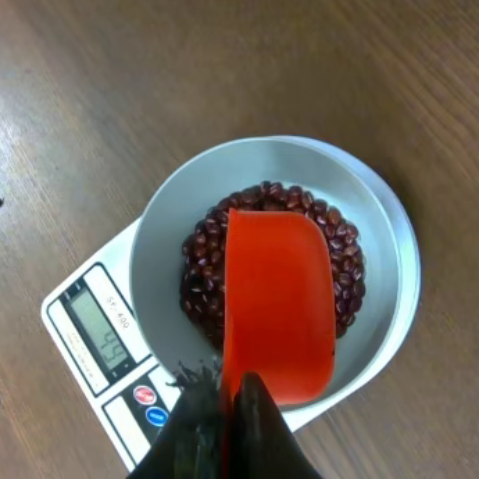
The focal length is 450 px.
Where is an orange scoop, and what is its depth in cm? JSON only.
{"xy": [279, 278], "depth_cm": 10.7}
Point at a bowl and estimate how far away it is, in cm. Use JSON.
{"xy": [245, 161], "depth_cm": 21.9}
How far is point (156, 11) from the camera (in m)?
0.320
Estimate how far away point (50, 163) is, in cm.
32.7
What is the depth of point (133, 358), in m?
0.274
